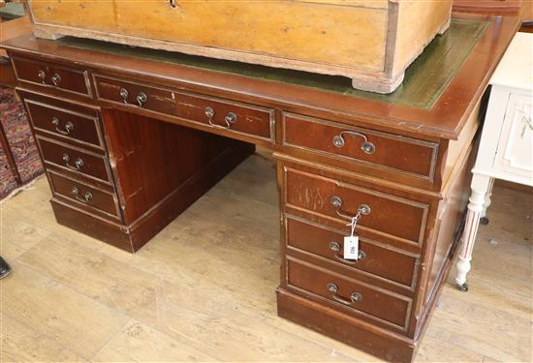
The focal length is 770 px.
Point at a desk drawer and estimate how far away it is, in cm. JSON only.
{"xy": [360, 146], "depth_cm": 176.2}
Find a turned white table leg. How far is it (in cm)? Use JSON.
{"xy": [471, 227], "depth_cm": 215.1}
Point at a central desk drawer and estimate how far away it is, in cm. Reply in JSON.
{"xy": [191, 106], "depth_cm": 196.7}
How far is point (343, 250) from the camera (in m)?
1.943
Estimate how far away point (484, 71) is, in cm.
185.4
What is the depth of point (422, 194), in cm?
174.6
